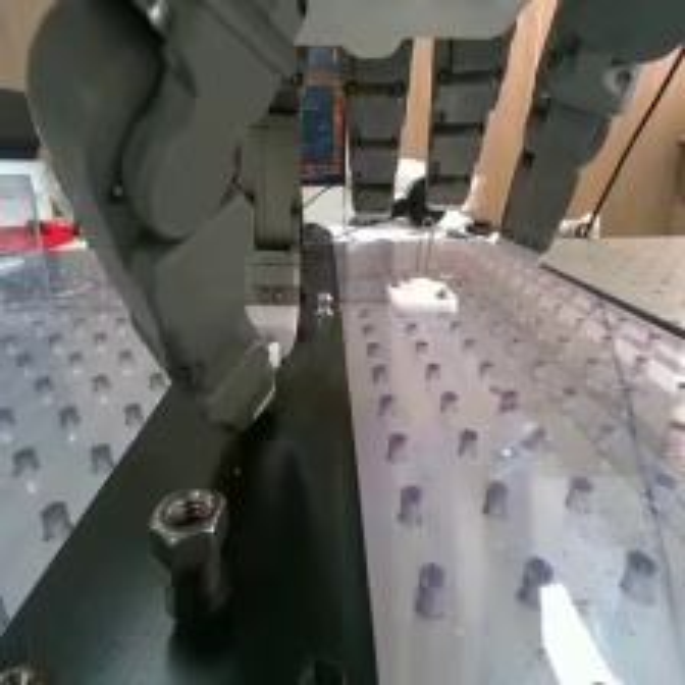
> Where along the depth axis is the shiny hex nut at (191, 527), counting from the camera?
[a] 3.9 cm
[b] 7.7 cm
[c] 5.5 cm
[b]
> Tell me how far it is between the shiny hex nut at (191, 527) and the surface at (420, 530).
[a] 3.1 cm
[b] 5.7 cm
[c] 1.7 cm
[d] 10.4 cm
[b]
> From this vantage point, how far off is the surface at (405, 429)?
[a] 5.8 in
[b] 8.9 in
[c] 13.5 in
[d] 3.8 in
[a]
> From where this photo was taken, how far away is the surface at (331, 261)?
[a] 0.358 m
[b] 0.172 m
[a]
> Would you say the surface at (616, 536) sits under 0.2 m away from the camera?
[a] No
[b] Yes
[b]
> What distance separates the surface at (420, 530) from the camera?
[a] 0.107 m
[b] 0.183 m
[a]
